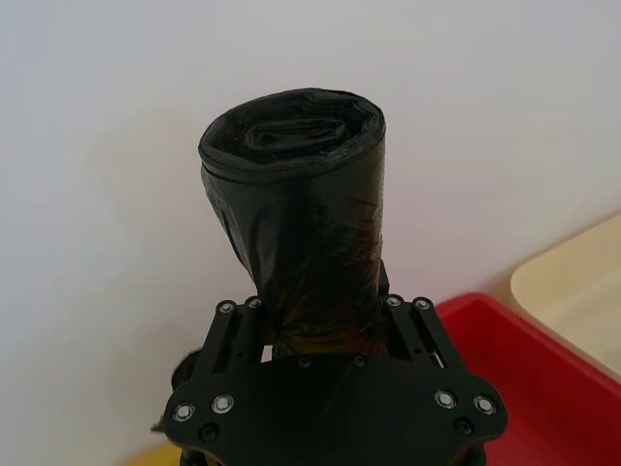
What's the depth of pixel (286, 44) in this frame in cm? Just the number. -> 19
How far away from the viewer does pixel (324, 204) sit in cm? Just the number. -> 10
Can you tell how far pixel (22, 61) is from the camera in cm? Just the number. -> 14
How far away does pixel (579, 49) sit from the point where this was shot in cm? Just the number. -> 33
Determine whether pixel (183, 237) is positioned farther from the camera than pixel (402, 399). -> yes
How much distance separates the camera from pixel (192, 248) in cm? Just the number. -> 21
